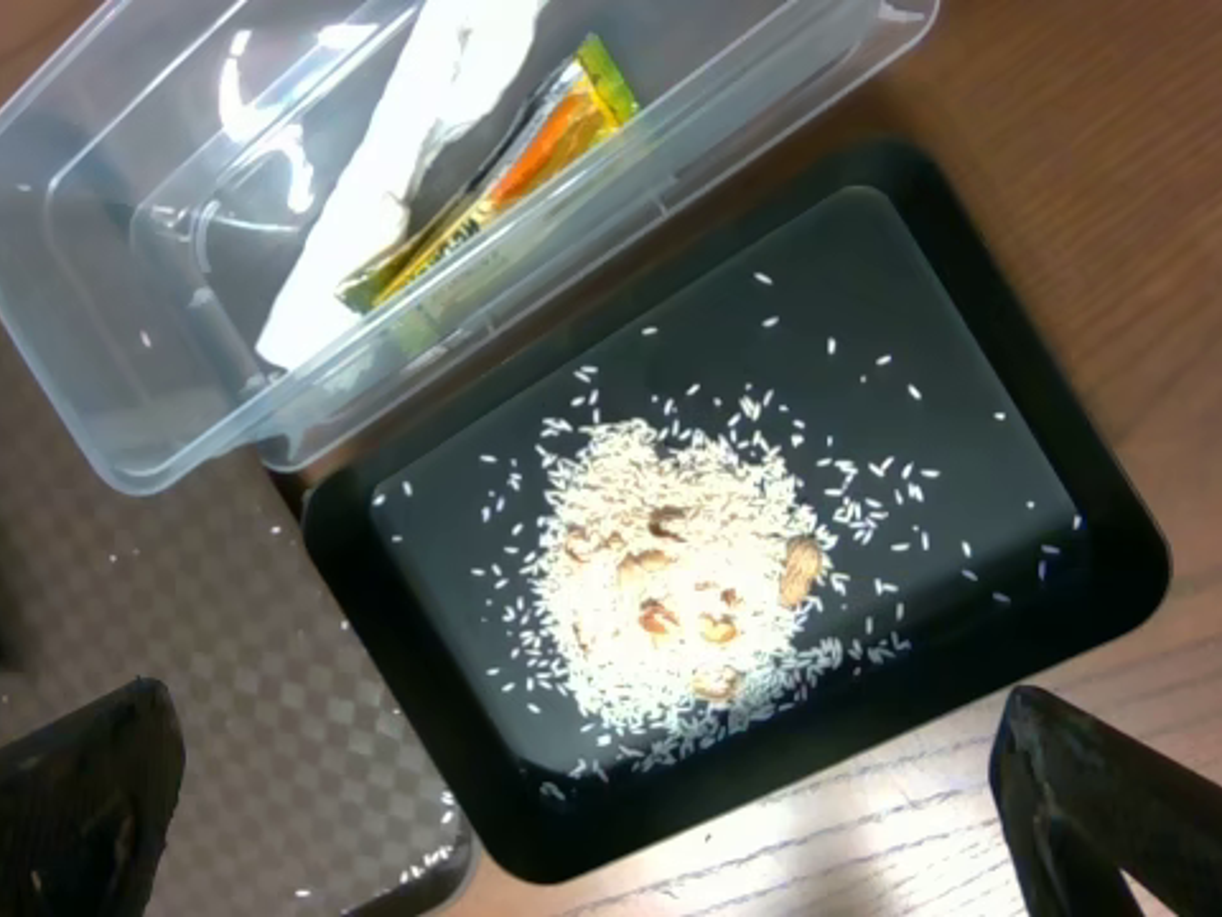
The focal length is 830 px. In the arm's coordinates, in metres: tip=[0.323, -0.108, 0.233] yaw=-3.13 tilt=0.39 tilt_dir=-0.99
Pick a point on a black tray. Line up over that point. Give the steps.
Black tray: at (856, 263)
Spot straight below the gripper: (712, 485)
Error right in the image ≈ 0.051 m
Error up in the image ≈ 0.084 m
Image right, in the arm's axes = (cos(yaw), sin(yaw)) = (cos(-3.13), sin(-3.13)) = (-1.000, -0.012)
Image up, in the arm's axes = (-sin(yaw), cos(yaw)) = (0.012, -1.000)
Move = error right · image right + error up · image up = 0.051 · (-1.000, -0.012) + 0.084 · (0.012, -1.000) = (-0.050, -0.085) m
Target = tip + move = (0.323, -0.108) + (-0.050, -0.085) = (0.273, -0.193) m
Distance to move = √((-0.050)² + (-0.085)²) = 0.099 m
Lined up before the move (within 0.02 m)? 0.099 ≥ 0.02, so no
